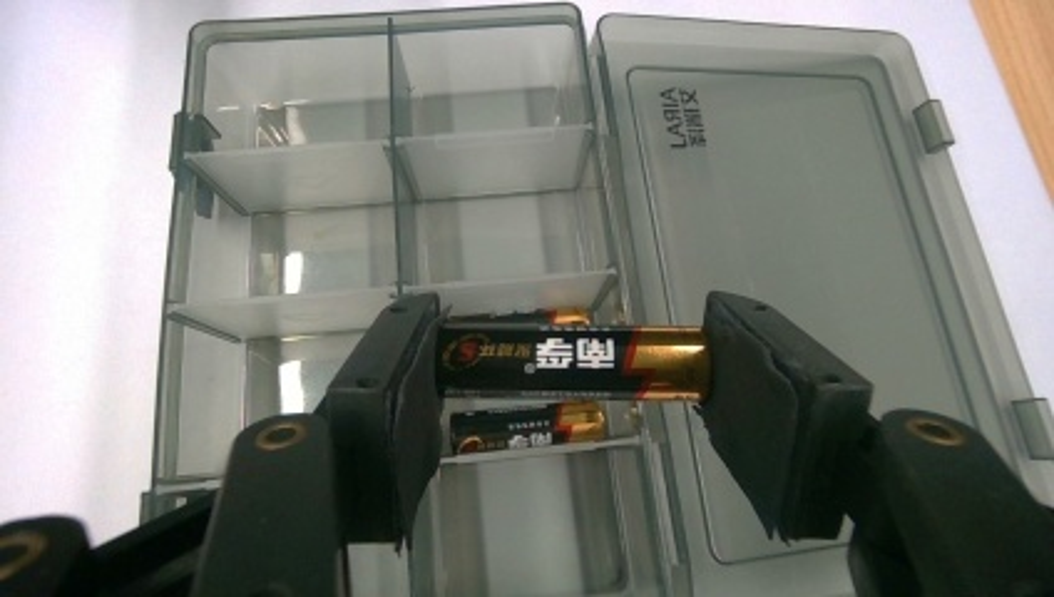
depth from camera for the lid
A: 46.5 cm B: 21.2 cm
B
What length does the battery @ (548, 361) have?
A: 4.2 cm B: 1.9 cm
A
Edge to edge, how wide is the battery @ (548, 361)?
1.1 cm
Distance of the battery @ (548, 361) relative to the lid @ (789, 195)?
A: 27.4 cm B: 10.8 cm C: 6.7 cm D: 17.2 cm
D
